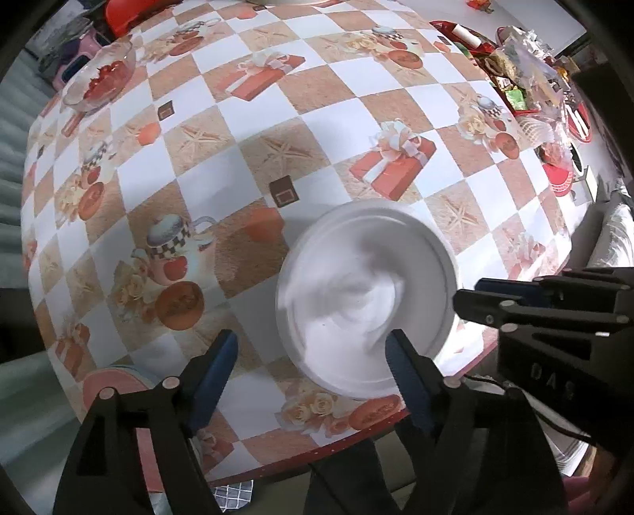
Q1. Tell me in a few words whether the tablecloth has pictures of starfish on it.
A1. Yes, it does.

Q2. depth of the checkered tablecloth @ (x=277, y=99)
A2. 7.7 inches

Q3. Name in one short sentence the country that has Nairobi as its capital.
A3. Nairobi is the capital of Kenya.

Q4. is the white plate @ (x=365, y=293) closer than 20 inches to the camera
A4. yes

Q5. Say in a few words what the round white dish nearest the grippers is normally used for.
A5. Holding or serving food

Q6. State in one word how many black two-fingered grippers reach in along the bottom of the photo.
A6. Two

